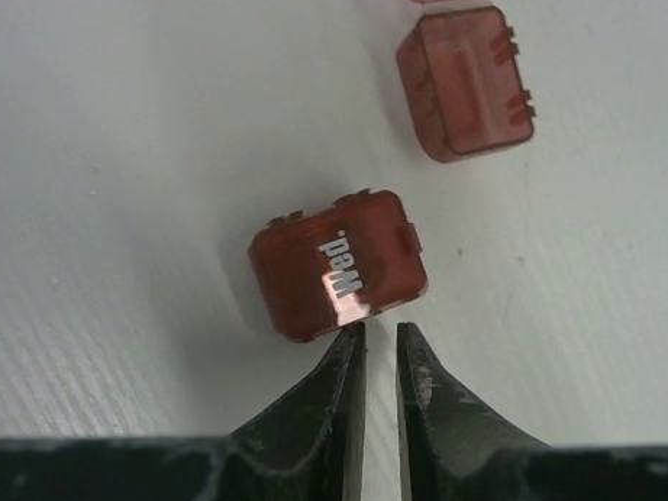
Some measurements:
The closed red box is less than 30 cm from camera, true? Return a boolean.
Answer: true
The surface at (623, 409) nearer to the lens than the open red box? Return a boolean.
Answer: false
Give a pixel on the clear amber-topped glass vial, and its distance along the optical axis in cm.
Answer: I can't tell, because I don't see any clear amber-topped glass vial.
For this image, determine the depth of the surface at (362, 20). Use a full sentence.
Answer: Along the camera's viewing axis, the surface at (362, 20) is 16.4 cm out.
